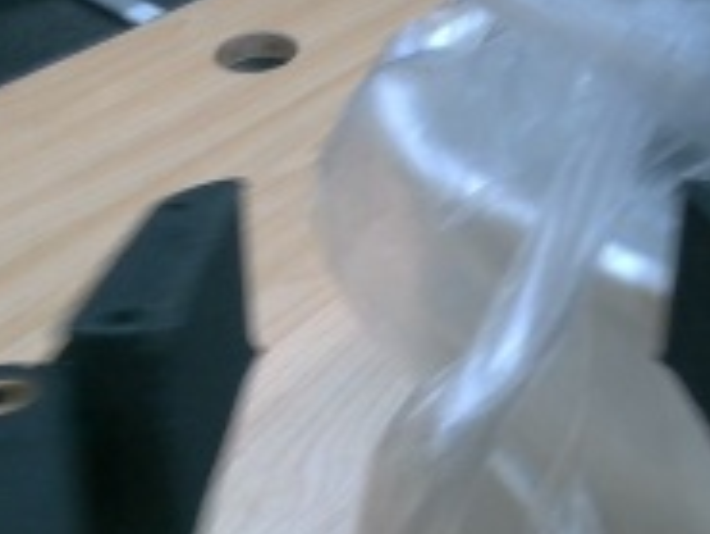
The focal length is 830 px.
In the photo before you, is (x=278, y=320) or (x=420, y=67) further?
(x=278, y=320)

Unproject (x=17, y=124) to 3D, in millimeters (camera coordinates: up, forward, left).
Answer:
(76, 447, 179)

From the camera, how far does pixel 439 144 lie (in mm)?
146

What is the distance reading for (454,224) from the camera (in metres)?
0.143

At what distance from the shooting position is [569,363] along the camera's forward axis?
0.142 metres

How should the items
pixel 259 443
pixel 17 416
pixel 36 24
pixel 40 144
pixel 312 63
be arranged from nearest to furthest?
pixel 17 416
pixel 259 443
pixel 40 144
pixel 312 63
pixel 36 24

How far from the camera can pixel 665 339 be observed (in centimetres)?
10.3

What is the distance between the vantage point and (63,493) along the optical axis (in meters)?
0.061

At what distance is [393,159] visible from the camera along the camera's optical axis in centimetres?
14.9

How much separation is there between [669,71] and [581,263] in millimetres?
37

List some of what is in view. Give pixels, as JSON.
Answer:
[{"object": "bag", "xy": [619, 63]}]

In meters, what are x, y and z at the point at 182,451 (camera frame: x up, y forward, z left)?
(-0.017, 0.080, 0.016)

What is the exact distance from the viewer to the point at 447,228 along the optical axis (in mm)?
145

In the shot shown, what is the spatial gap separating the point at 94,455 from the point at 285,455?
0.701ft

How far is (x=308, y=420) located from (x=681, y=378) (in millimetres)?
210

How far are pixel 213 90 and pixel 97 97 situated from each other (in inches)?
2.50

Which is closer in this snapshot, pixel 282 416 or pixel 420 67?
pixel 420 67

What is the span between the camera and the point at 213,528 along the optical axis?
26.9cm
